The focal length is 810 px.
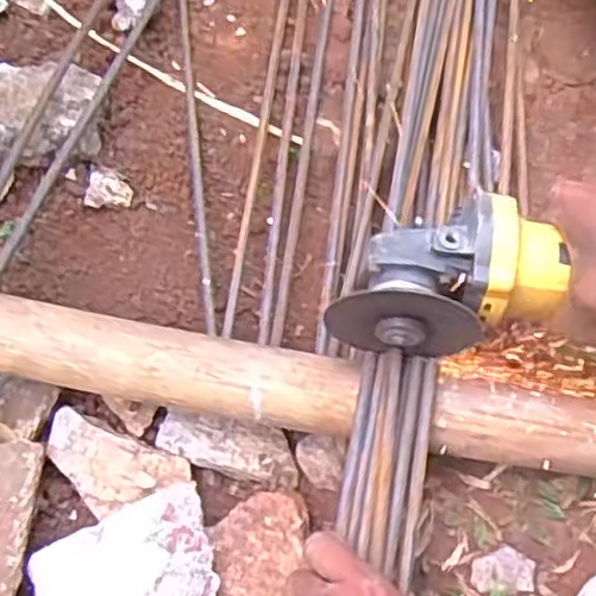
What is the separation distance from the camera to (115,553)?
1.551ft

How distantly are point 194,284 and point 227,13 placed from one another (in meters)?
0.257

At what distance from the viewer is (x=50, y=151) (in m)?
0.605

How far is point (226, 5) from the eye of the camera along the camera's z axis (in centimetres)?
70.3

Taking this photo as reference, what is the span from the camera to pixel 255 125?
64.2 cm

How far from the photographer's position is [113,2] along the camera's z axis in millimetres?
694

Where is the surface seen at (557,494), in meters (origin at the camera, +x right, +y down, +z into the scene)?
(0.166, 0.126, 0.511)

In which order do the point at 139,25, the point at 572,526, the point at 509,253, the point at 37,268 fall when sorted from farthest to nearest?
the point at 139,25 > the point at 37,268 > the point at 572,526 > the point at 509,253

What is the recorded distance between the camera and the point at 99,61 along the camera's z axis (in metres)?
0.674

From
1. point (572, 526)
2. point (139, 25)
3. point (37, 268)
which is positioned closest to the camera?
point (572, 526)

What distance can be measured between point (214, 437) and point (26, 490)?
0.120 m

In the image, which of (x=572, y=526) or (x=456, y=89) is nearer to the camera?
(x=572, y=526)

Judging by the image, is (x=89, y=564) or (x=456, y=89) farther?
(x=456, y=89)

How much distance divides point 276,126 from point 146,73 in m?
0.119

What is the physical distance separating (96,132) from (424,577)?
0.411 metres

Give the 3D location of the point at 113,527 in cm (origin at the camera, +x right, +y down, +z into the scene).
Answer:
(-11.1, 13.8, 48.2)

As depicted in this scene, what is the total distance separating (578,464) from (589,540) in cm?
5.7

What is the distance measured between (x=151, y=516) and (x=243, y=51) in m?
0.392

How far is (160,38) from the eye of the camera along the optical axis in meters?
0.686

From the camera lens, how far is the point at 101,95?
0.618 m

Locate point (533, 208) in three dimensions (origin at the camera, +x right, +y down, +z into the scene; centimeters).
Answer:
(18.4, -6.9, 62.9)

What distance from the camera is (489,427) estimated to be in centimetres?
47.7

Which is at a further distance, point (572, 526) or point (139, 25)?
point (139, 25)
